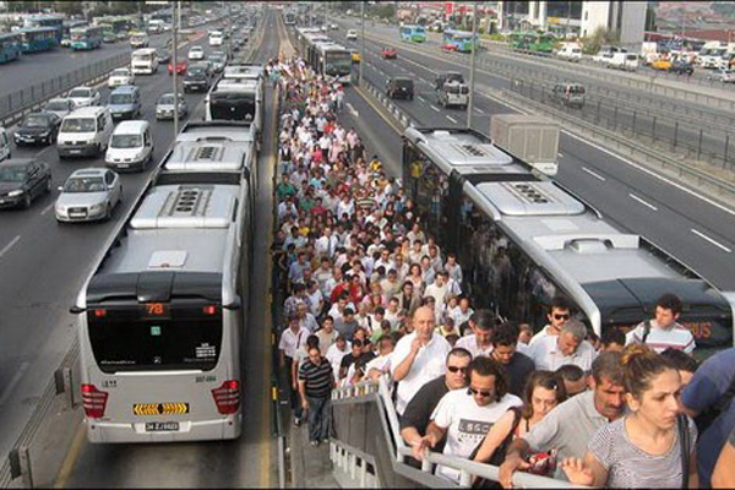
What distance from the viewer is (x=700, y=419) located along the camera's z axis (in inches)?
243

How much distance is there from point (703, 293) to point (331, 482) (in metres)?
5.22

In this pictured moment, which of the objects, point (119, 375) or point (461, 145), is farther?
point (461, 145)

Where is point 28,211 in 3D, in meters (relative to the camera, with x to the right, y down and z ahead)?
(-10.55, -1.05, 27.62)

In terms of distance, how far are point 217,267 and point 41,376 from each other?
5.04 meters

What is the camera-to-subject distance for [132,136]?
34.1 metres

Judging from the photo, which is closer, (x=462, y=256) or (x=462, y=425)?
(x=462, y=425)

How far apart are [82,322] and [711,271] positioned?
54.1 ft

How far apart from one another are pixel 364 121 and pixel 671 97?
19192 millimetres

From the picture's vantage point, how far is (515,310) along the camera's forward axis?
13.7 metres

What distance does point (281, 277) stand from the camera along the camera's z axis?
57.3 feet

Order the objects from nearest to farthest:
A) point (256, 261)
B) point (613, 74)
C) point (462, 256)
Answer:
1. point (462, 256)
2. point (256, 261)
3. point (613, 74)

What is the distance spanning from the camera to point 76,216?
83.9 feet

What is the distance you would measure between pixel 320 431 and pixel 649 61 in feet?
208

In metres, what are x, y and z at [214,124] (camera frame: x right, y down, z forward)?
(-4.57, -3.62, 26.59)

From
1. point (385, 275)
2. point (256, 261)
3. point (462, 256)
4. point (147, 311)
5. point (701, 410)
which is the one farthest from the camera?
point (256, 261)

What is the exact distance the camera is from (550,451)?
602 centimetres

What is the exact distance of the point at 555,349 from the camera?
875cm

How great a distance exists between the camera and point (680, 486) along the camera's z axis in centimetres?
525

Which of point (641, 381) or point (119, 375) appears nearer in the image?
point (641, 381)

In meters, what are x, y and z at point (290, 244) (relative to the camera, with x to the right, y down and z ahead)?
(-1.49, -0.01, 17.20)

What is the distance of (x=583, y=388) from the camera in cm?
691

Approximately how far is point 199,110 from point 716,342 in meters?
46.4
